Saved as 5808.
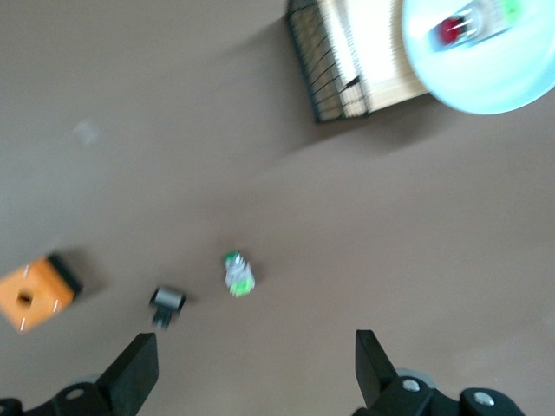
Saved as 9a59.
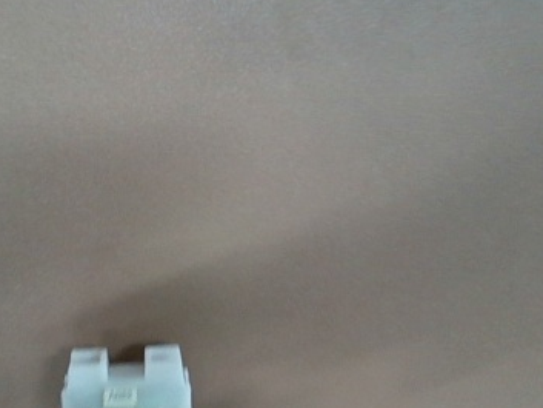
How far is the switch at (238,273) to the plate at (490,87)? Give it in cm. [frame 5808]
40.8 cm.
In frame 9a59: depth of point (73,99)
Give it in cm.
15.9 cm.
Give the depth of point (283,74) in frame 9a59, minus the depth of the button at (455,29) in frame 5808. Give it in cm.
-14.9 cm.
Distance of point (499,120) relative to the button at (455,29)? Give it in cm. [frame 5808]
26.7 cm.
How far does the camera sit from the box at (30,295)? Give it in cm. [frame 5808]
48.1 cm.
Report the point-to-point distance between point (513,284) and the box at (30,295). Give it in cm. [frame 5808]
78.2 cm.
